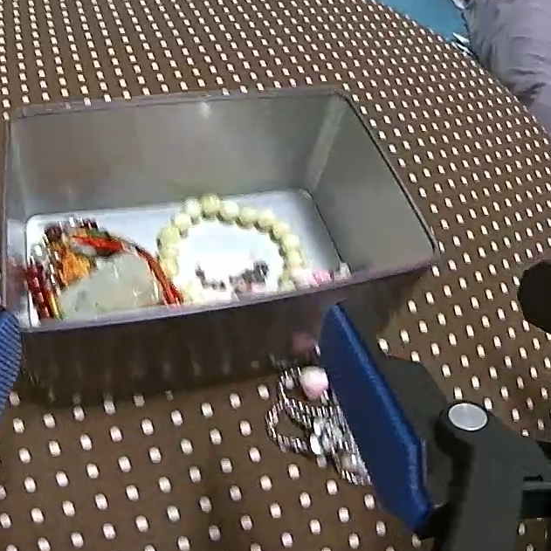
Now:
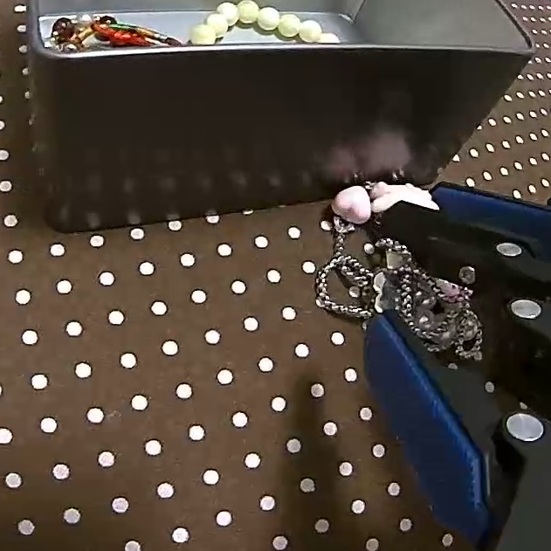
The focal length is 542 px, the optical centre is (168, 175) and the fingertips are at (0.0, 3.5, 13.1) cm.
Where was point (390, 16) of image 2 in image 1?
[340, 206]
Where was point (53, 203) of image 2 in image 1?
[45, 390]
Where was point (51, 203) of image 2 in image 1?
[43, 390]
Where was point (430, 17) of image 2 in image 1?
[370, 210]
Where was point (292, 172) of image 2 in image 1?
[242, 362]
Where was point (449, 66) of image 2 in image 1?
[369, 286]
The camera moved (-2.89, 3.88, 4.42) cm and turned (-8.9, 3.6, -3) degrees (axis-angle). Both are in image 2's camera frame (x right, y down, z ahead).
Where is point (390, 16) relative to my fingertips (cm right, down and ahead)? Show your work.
Match in image 1: (340, 206)
Lens distortion: too large to triangulate
Depth by eye ≈ 19.9 cm
Right of the camera ≈ 9.0 cm
Down from the camera ≈ -6.5 cm
Offset = (right, down, depth) - fingertips = (9.0, -6.5, 19.9) - (0.0, 3.5, 13.1) = (9.0, -10.0, 6.8) cm
Between the fingers? no
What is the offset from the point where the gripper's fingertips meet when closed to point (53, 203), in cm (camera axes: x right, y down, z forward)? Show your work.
Match in image 1: (45, 390)
Lens distortion: too large to triangulate
Depth by eye ≈ 13.9 cm
Right of the camera = (x - centre x) * depth / focal length = (53 - 168) * 13.9 / 542 = -2.9 cm
Down from the camera = (y - centre y) * depth / focal length = (203 - 175) * 13.9 / 542 = 0.7 cm
Offset = (right, down, depth) - fingertips = (-2.9, 0.7, 13.9) - (0.0, 3.5, 13.1) = (-2.9, -2.8, 0.8) cm
Between the fingers? no
